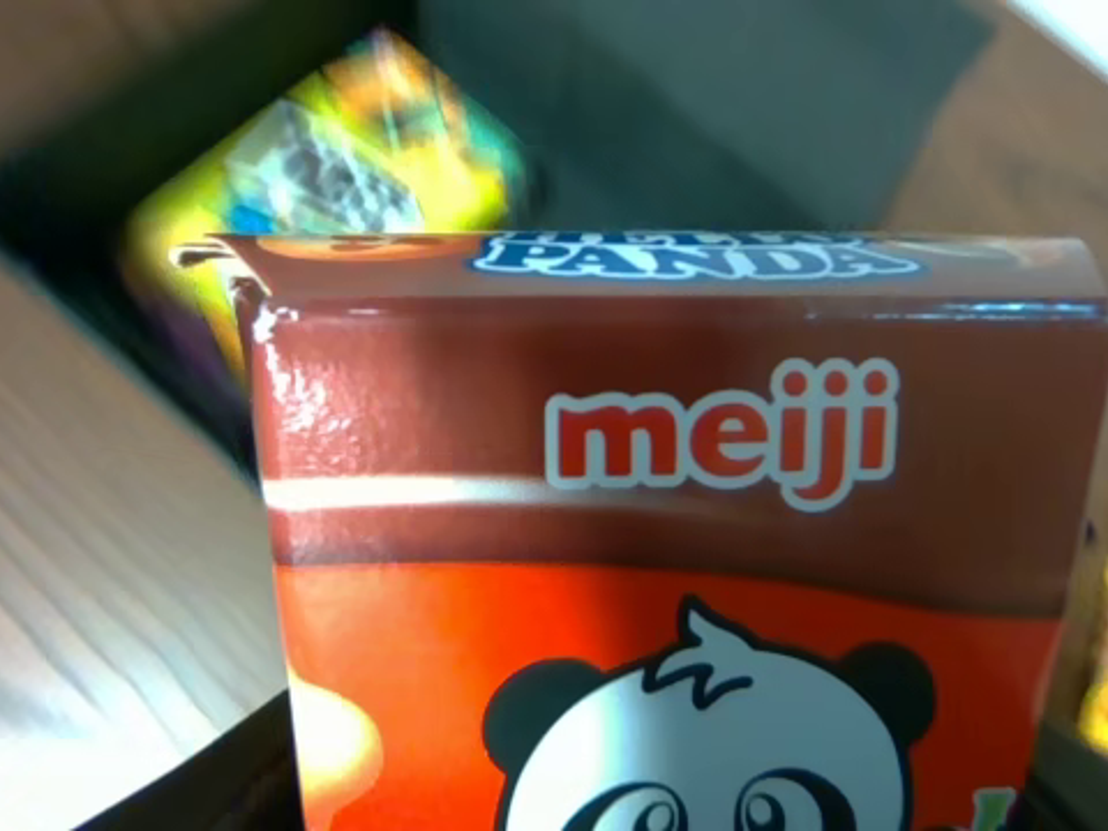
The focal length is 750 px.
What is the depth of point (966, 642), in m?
0.06
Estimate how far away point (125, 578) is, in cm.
24.6
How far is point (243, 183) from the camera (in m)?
0.25
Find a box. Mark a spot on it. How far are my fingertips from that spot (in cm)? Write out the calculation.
Where the fingertips would meet: pixel (628, 687), depth ≈ 9.5 cm
Box: pixel (675, 465), depth ≈ 5.1 cm
Forward = object depth − fingertip depth = 5.1 − 9.5 = -4.4 cm
Right of the fingertips ≈ 0.3 cm
Down from the fingertips ≈ -3.1 cm
Straight-line distance = √(forward² + right² + down²) = √((-4.4)² + 0.3² + (-3.1)²) = 5.4 cm
